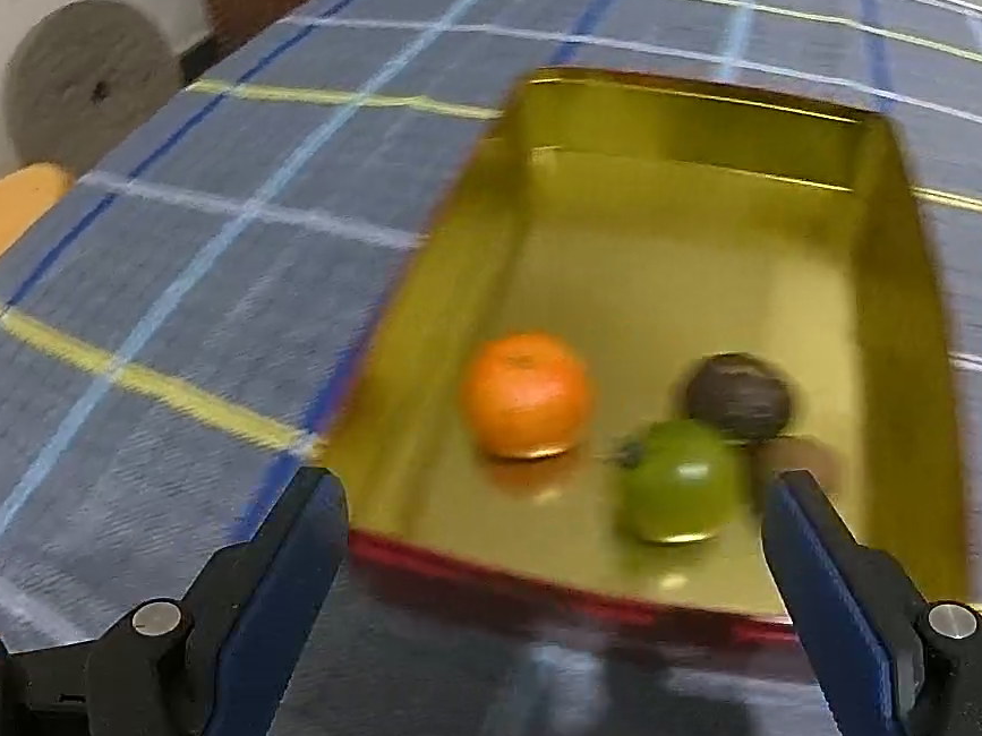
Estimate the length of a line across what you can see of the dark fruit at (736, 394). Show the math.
Actual span ≈ 3.7 cm
Edges: (691, 370), (792, 424)
Span in the image = √((792 - 691)² + (424 - 370)²) = 115 px
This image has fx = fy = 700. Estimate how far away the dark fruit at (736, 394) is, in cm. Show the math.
Depth = focal length × actual span / span in the image = 700 × 3.7 / 115 = 22.5 cm
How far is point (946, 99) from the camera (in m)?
0.396
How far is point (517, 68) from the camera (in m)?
0.420
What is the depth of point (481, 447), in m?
0.229
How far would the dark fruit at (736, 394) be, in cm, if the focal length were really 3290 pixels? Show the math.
Depth = focal length × actual span / span in the image = 3290 × 3.7 / 115 = 105.9 cm
